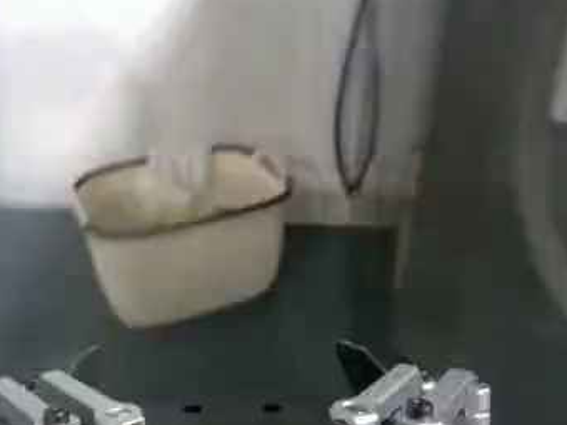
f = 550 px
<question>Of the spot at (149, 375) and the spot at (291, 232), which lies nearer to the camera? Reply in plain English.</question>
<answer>The spot at (149, 375) is closer to the camera.</answer>
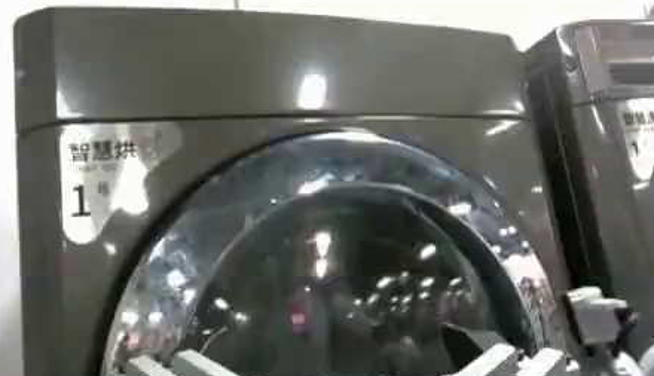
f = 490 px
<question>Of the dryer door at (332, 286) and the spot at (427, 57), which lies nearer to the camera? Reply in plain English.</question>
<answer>The dryer door at (332, 286) is closer to the camera.</answer>
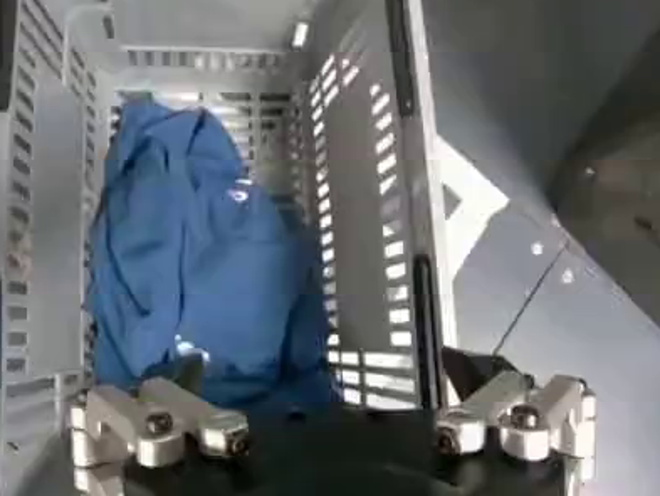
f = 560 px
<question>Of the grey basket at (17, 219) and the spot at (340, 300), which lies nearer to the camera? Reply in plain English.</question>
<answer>The grey basket at (17, 219) is closer to the camera.</answer>
